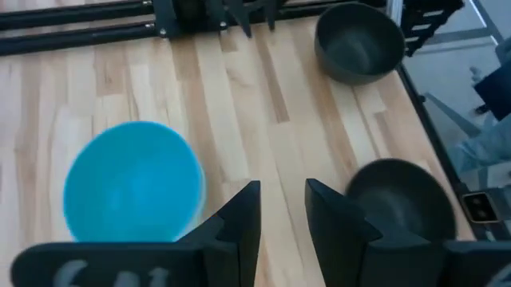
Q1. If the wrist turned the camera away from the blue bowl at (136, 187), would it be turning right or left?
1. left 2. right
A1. 2

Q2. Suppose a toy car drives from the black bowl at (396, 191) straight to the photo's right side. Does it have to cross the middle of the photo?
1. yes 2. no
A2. 2

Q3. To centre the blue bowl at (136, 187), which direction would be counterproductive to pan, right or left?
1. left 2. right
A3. 2

